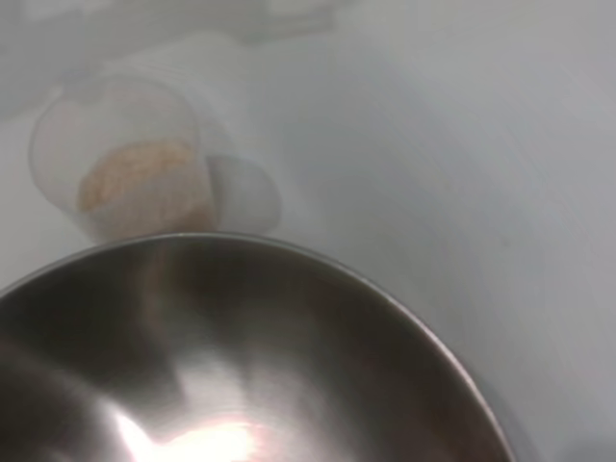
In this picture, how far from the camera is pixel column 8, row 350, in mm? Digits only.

224

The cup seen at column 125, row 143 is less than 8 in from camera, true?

nope

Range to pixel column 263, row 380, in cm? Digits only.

24.7

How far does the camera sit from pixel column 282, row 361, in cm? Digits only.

24.4

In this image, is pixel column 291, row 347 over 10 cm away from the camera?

yep

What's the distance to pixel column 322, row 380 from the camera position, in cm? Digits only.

24.1

